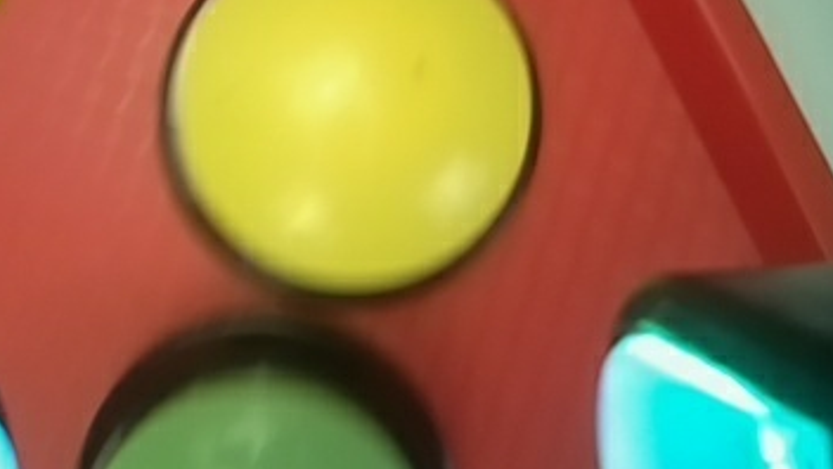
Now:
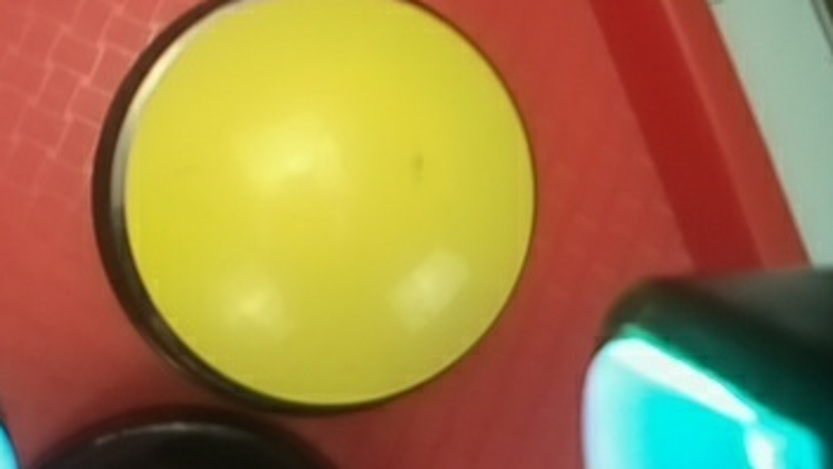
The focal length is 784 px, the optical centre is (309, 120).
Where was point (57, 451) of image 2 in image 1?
[147, 354]
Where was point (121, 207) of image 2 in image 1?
[178, 139]
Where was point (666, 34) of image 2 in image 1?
out of view
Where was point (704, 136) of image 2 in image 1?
[700, 32]
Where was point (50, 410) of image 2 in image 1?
[143, 322]
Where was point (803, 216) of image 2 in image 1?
[819, 105]
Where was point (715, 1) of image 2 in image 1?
out of view
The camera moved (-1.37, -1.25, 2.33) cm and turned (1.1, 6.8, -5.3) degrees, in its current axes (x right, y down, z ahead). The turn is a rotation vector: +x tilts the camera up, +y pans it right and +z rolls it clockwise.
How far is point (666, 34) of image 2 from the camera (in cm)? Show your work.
Match in image 1: out of view, so can't triangulate
Depth ≈ 16.2 cm
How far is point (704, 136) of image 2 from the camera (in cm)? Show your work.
Match in image 1: (700, 32)
Lens distortion: small
Corrected for the turn = (700, 32) rotated by (-1.1, -6.8, 5.3) degrees = (595, 82)
Parallax in x = 595 - 704 = -109 px
Pixels from centre = 595 - 309 = 286 px
Depth = (focal length * move right - pixels from centre * move ahead) / parallax = (784 * (-1.37) - 286 * 2.33) / (-109) = (-1074.08 - 666.38) / (-109) = -1740.46 / (-109) = 16.0 cm
